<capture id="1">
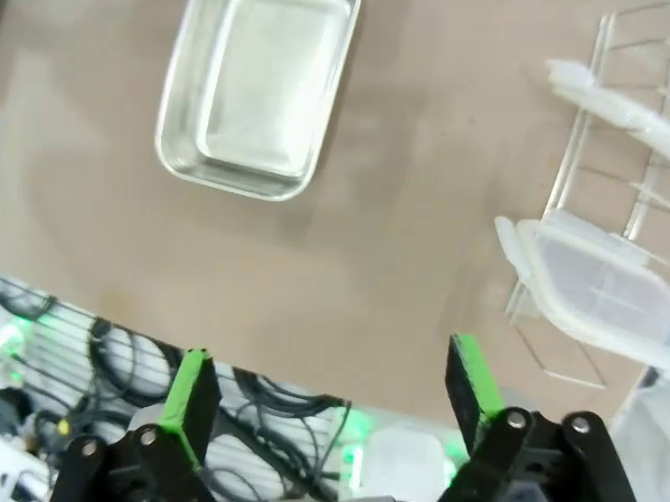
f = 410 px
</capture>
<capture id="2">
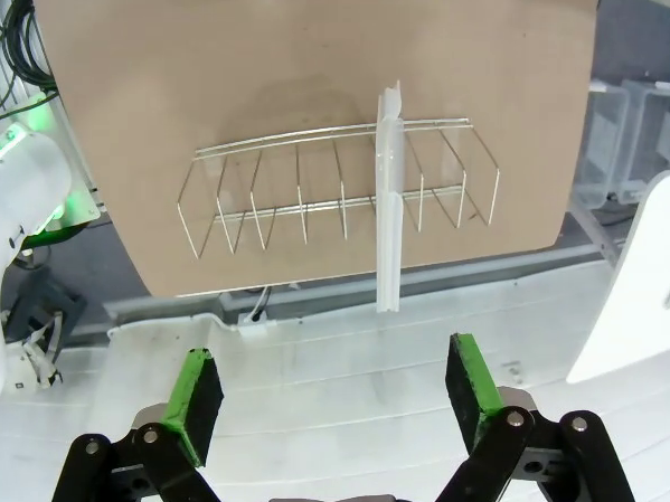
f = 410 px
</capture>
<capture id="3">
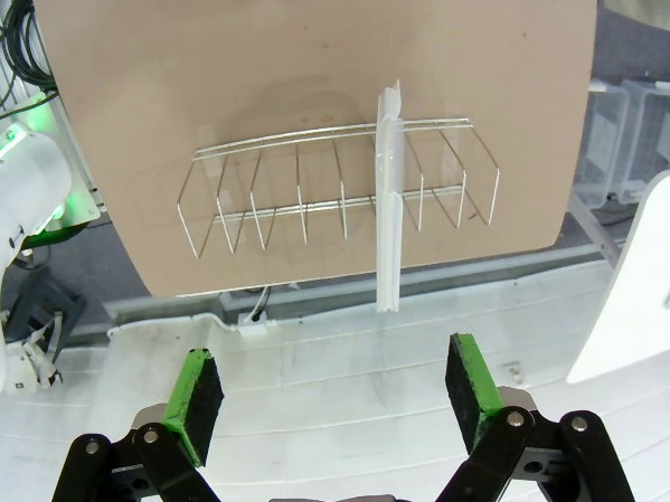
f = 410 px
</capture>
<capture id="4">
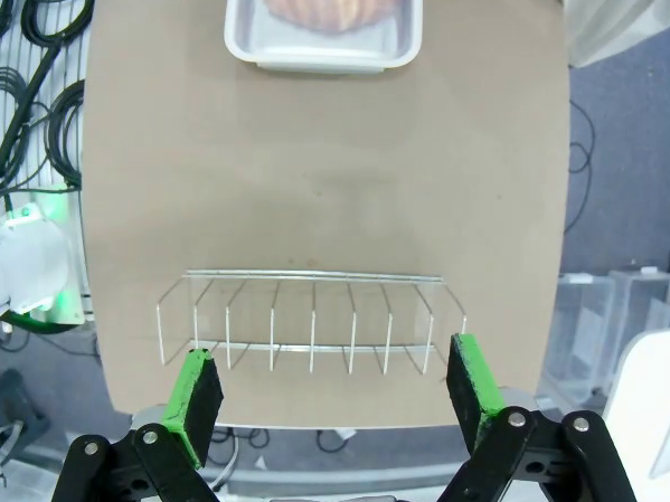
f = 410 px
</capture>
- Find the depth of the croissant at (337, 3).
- 14.2 inches
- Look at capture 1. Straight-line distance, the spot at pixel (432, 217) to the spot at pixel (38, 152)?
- 16.7 inches
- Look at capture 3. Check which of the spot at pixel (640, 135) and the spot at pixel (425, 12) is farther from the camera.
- the spot at pixel (640, 135)
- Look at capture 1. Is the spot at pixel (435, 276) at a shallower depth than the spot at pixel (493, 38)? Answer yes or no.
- no
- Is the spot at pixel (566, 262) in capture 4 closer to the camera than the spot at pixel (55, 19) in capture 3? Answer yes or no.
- no
